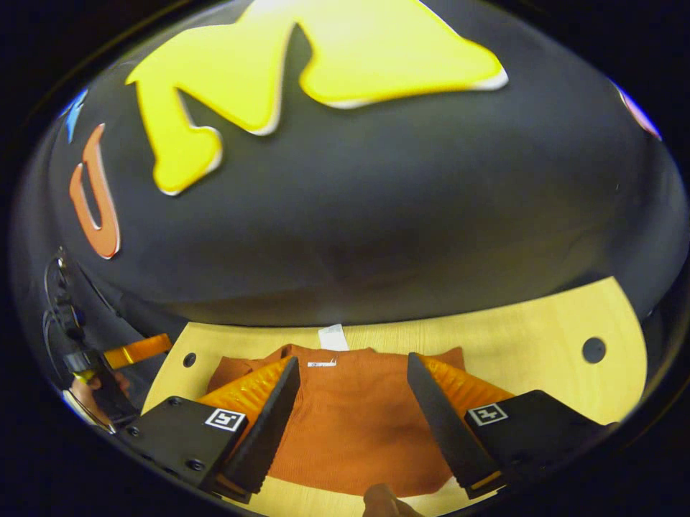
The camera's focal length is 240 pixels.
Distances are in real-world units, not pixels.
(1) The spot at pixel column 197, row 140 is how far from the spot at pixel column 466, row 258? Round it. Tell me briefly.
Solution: I'd say 31 cm.
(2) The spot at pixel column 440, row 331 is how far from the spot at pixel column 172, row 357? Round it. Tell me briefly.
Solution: I'd say 71 cm.
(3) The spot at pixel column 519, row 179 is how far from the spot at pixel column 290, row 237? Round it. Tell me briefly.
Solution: I'd say 23 cm.
